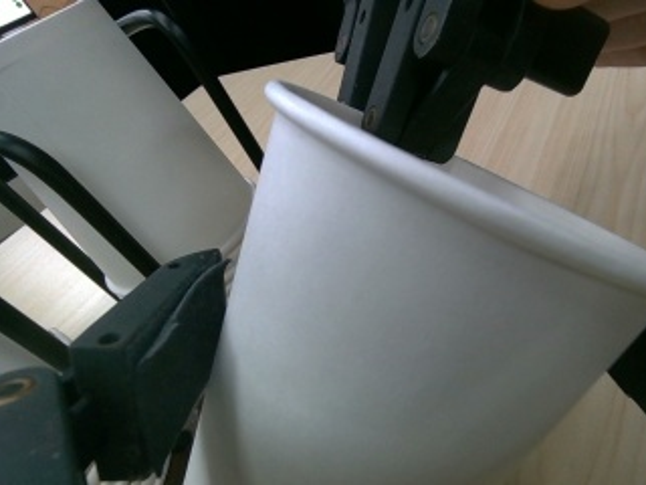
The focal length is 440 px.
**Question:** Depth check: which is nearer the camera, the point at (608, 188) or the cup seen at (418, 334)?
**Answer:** That would be the cup seen at (418, 334).

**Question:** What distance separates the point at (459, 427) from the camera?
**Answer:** 5.7 cm from the camera.

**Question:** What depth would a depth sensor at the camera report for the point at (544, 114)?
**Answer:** It's about 25.2 cm away.

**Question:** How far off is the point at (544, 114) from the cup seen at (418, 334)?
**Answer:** That's roughly 24.9 cm.

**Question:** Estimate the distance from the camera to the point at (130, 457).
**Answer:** Estimated at 6.4 cm.

